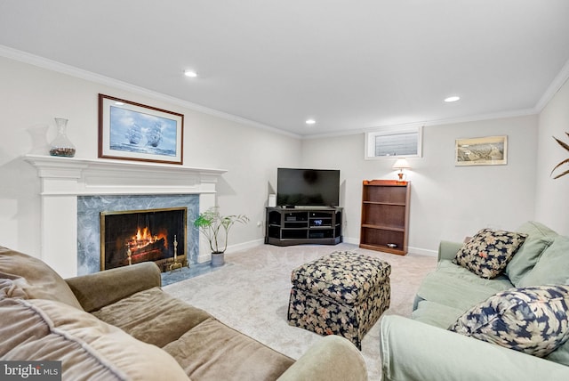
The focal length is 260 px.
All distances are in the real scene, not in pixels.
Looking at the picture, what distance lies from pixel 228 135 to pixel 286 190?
160 cm

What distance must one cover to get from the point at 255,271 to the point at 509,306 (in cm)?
294

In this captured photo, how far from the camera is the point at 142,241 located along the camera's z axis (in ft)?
11.1

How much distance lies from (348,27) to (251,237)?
3840mm

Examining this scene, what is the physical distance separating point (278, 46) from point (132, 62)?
4.86 feet

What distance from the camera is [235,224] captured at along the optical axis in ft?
15.1

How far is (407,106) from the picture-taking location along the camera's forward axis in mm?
3695

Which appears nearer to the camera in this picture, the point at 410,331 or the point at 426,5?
the point at 410,331

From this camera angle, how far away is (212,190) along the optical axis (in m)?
4.06

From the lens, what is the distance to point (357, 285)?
192cm

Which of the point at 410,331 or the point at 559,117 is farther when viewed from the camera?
the point at 559,117

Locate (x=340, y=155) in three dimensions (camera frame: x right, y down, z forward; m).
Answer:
(1.22, -0.76, 5.56)

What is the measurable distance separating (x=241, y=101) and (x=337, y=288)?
2816mm

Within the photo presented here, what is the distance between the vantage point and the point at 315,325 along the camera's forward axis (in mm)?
2100

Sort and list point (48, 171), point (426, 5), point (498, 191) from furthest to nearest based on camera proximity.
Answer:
point (498, 191)
point (48, 171)
point (426, 5)

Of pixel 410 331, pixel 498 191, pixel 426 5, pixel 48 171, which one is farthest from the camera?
pixel 498 191

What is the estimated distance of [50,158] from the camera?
2439 mm

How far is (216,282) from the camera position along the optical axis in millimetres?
3133

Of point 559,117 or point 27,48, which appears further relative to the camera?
point 559,117

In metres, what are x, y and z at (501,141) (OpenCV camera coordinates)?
(3.32, -0.74, 3.92)

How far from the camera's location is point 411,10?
5.55 feet

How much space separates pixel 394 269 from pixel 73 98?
14.7ft

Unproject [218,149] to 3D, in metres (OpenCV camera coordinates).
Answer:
(-1.09, -0.68, 4.25)
